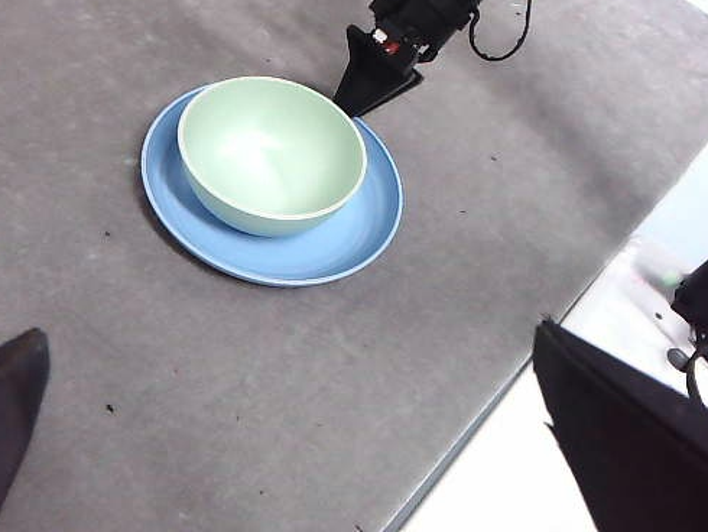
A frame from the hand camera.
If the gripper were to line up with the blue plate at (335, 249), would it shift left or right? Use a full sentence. For alignment with the blue plate, the direction of travel is right.
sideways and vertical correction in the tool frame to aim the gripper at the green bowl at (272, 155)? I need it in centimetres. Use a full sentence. The sideways and vertical offset from the gripper's axis to the green bowl at (272, 155) is 2 cm to the left and 9 cm down.
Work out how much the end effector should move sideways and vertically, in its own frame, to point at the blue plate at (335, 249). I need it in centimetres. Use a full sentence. To line the gripper up with the blue plate at (335, 249) in its own frame, it should move 3 cm to the right and 14 cm down.
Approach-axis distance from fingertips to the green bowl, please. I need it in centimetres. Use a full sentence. Ignoring sideways offset, the green bowl is ahead of the fingertips along the gripper's axis by 39 cm.
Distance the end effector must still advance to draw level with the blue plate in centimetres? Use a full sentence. The fingertips would draw level with the blue plate after a forward move of 33 cm.
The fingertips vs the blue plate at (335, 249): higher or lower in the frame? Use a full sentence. In the frame, the fingertips appear lower than the blue plate at (335, 249).
